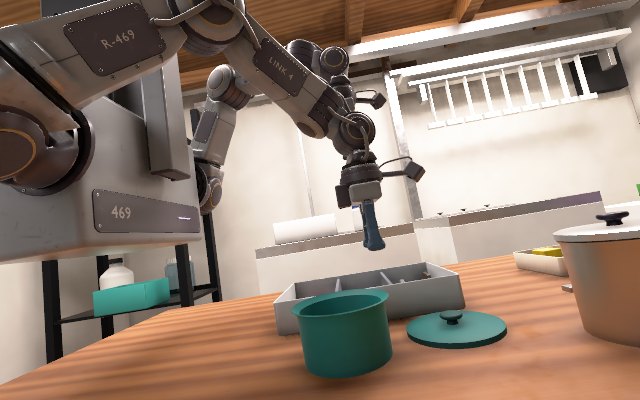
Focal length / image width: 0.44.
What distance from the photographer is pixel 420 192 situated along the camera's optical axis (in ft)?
7.90

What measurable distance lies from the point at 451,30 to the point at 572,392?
8.271ft

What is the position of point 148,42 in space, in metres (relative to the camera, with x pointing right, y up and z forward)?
(-0.184, 0.169, 0.315)

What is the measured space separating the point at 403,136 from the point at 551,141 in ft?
3.99

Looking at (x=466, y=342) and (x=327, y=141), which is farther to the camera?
(x=327, y=141)

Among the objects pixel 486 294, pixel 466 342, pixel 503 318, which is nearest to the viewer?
pixel 466 342

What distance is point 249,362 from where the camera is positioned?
0.36 meters

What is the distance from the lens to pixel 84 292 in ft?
6.84

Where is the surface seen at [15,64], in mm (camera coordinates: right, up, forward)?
(-265, 118, 256)

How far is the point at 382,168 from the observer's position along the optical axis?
2451 millimetres

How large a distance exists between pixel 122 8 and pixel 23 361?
225.4cm

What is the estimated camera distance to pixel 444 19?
2.39 m

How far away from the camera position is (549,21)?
2185 mm

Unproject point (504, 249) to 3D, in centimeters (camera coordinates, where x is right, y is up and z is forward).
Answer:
(85.1, -22.8, 135.4)

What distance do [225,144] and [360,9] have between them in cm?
172.1

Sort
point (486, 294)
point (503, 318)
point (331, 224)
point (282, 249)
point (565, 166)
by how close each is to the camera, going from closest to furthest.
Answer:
1. point (503, 318)
2. point (486, 294)
3. point (282, 249)
4. point (331, 224)
5. point (565, 166)

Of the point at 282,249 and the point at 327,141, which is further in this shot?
the point at 327,141

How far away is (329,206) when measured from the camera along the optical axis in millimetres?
2445

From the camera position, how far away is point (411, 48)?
223.0 centimetres

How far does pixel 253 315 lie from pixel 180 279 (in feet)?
3.96

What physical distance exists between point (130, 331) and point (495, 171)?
2587 millimetres

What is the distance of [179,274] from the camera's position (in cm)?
162.0

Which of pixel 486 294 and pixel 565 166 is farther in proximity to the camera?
pixel 565 166
